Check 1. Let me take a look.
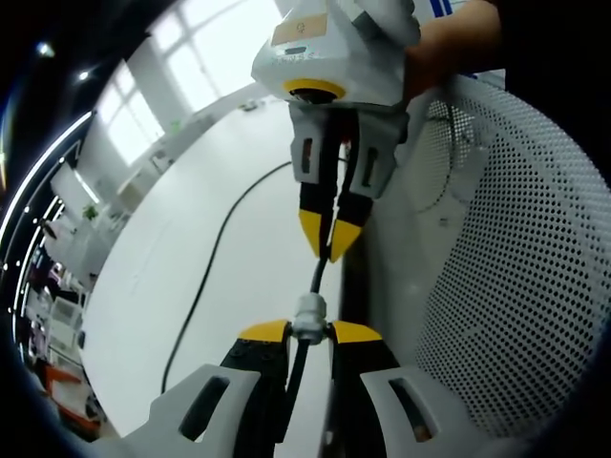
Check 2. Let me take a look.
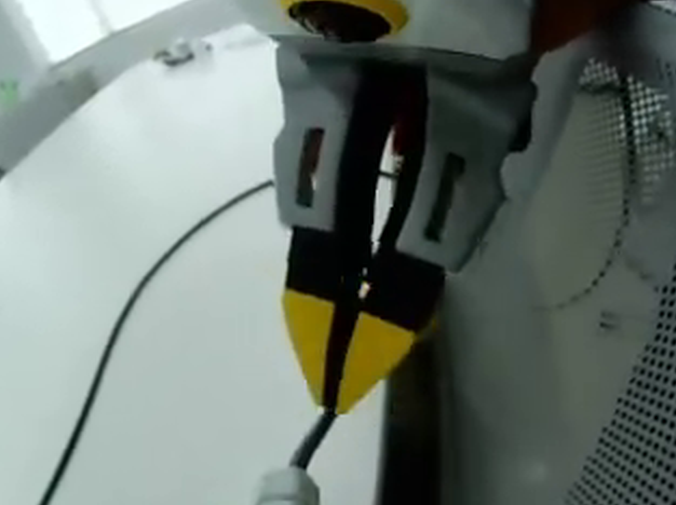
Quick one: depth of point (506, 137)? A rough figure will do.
about 12 centimeters
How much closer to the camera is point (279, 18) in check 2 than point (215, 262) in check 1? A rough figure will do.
26 centimeters
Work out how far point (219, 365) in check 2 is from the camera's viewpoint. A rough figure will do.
about 34 centimeters
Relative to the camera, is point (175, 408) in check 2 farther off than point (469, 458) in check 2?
yes
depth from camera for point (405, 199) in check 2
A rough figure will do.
about 14 centimeters
